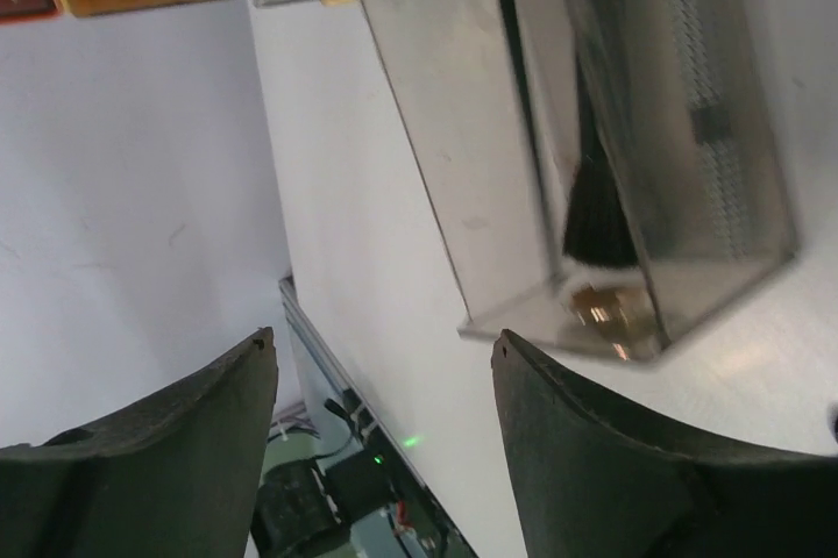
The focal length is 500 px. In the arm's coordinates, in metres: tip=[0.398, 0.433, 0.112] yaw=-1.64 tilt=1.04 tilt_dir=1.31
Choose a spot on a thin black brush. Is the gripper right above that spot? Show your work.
Thin black brush: at (597, 243)
Spot straight below the gripper: (580, 249)
Error right in the picture ≈ 0.006 m
Error up in the picture ≈ 0.006 m
Picture right, in the arm's axes = (cos(yaw), sin(yaw)) = (cos(-1.64), sin(-1.64)) = (-0.069, -0.998)
Picture up, in the arm's axes = (-sin(yaw), cos(yaw)) = (0.998, -0.069)
Move = error right * picture right + error up * picture up = 0.006 * (-0.069, -0.998) + 0.006 * (0.998, -0.069) = (0.006, -0.006) m
New position = tip + move = (0.398, 0.433) + (0.006, -0.006) = (0.404, 0.427) m
Length of the move = sqrt(0.006^2 + (-0.006)^2) = 0.008 m
Lined up (within 0.02 m)? 0.008 < 0.02, so yes
